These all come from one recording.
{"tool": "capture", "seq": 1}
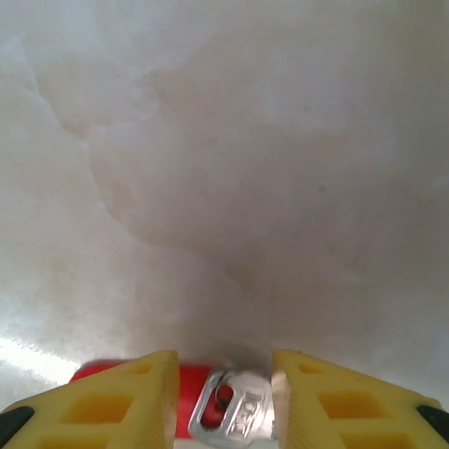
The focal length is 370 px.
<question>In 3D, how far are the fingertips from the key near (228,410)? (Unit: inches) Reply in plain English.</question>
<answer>0.7 in away.</answer>
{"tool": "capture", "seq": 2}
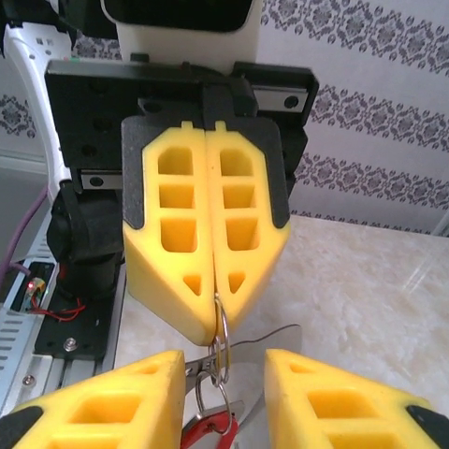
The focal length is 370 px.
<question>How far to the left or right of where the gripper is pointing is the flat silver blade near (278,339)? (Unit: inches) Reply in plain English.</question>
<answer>Just about 2.7 in to the right.</answer>
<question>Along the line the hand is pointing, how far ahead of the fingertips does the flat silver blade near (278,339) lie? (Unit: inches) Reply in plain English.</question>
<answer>Estimated 11.4 in.</answer>
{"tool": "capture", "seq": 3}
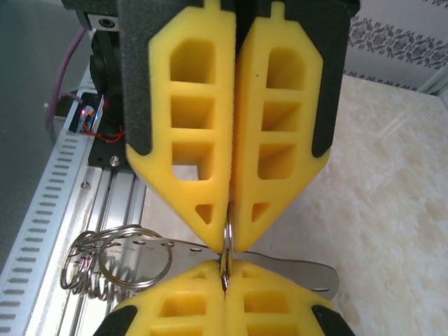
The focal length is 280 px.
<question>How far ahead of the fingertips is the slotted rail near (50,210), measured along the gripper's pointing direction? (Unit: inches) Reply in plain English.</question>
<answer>About 8.1 in along the axis.</answer>
